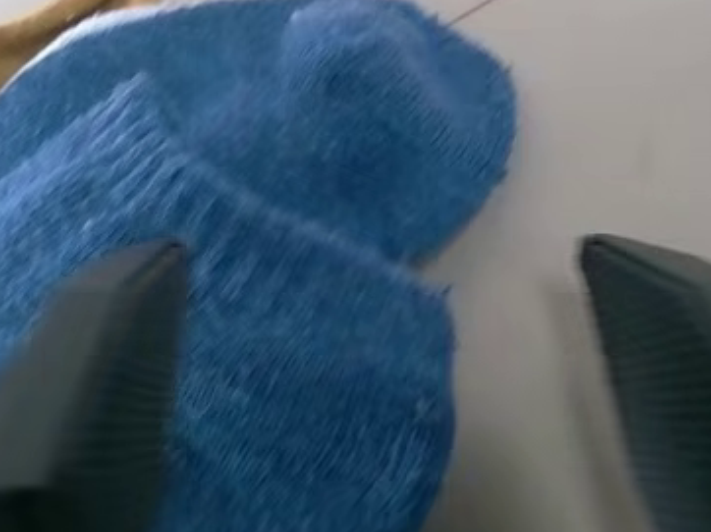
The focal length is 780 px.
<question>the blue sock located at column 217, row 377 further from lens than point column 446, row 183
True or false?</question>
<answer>False</answer>
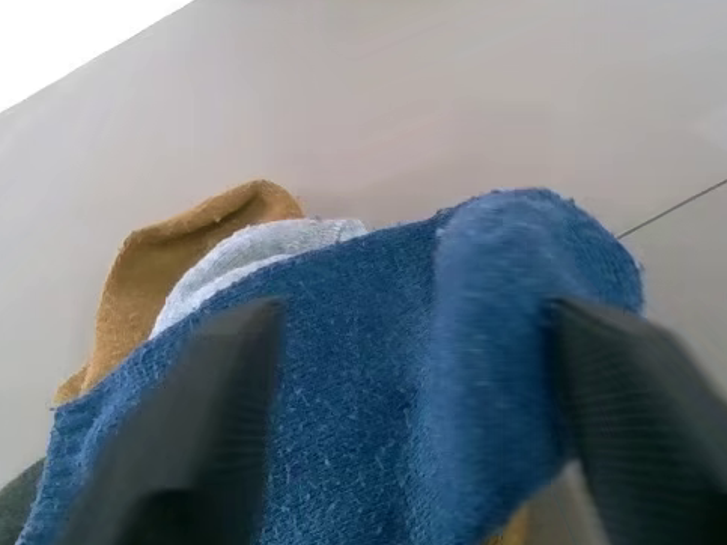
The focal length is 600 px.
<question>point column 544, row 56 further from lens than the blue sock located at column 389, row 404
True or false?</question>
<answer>True</answer>
